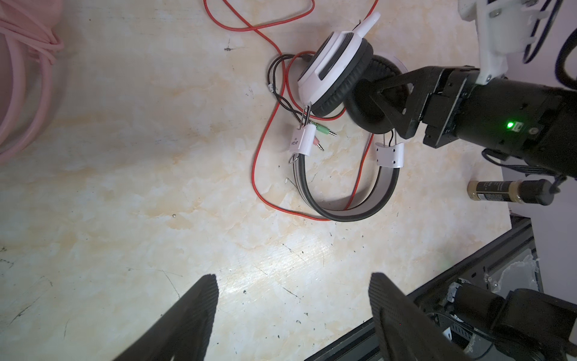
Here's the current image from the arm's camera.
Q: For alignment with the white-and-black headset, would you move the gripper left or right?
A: right
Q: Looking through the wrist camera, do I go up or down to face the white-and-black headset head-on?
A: up
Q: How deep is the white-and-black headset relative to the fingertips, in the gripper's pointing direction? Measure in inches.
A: 7.4in
